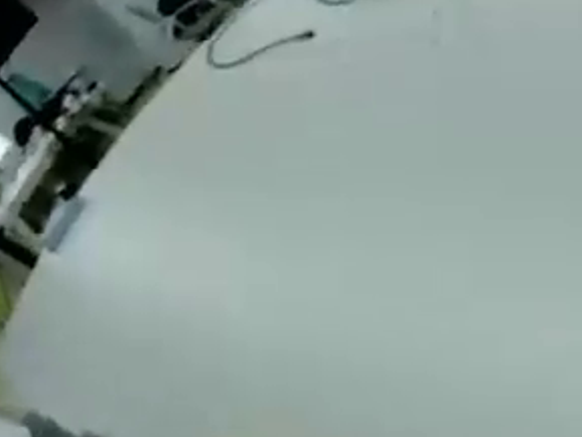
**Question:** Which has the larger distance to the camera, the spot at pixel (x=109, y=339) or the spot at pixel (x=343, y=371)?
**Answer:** the spot at pixel (x=109, y=339)

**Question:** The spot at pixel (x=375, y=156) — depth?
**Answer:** 327 millimetres

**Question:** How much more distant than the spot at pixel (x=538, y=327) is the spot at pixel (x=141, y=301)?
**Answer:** 213 millimetres

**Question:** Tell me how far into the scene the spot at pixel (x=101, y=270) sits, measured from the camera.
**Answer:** 495 millimetres

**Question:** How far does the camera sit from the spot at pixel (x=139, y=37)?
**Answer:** 3689 millimetres

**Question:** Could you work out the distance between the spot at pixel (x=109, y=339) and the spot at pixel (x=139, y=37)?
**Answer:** 4030 millimetres

